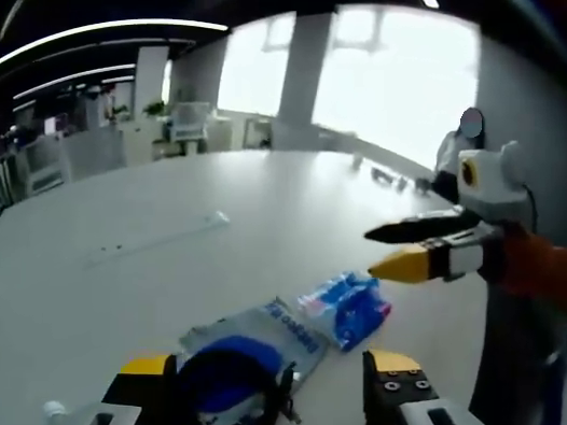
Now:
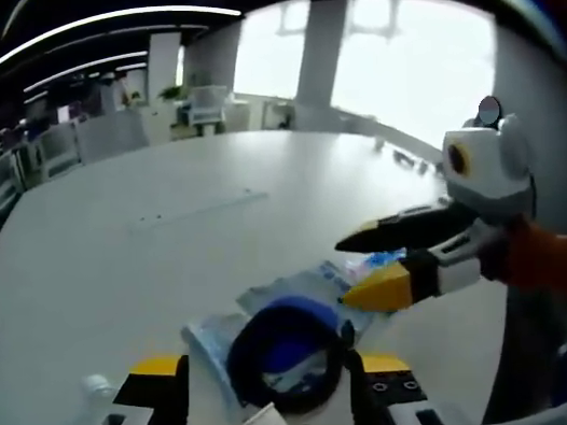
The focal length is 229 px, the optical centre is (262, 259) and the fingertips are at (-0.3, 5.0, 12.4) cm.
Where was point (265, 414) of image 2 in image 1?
out of view
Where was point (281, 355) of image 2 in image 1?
[218, 396]
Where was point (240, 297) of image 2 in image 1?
[184, 336]
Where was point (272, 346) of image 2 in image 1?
[208, 388]
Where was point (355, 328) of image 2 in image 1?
[295, 374]
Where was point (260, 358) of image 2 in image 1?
[196, 398]
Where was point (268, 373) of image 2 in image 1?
[205, 413]
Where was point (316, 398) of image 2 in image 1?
out of view
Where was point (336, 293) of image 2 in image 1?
[284, 331]
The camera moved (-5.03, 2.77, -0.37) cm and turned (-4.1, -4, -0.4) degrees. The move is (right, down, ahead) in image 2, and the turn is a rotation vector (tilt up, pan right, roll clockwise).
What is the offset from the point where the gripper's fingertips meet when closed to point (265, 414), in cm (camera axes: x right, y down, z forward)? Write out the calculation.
In image 1: out of view, so can't triangulate
Estimated depth: about 13.1 cm
Right of the camera: about 0.2 cm
Down from the camera: about 10.7 cm
From the fingertips = (right, down, depth) - fingertips = (0.2, 10.7, 13.1) - (-0.3, 5.0, 12.4) = (0.5, 5.7, 0.7) cm
Between the fingers? no
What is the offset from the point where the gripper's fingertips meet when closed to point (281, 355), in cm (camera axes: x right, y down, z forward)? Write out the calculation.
In image 1: (218, 396)
Lens distortion: too large to triangulate
Estimated depth: about 21.3 cm
Right of the camera: about 1.9 cm
Down from the camera: about 9.6 cm
From the fingertips = (right, down, depth) - fingertips = (1.9, 9.6, 21.3) - (-0.3, 5.0, 12.4) = (2.2, 4.6, 8.9) cm
Between the fingers? no
